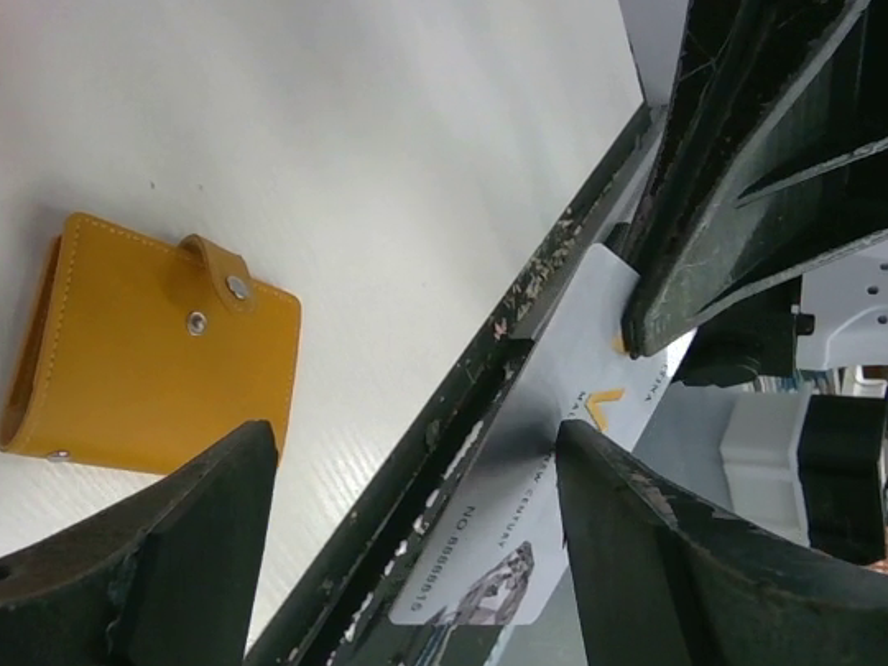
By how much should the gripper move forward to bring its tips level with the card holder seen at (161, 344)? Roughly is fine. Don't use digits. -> Seven centimetres.
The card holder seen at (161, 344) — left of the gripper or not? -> Yep.
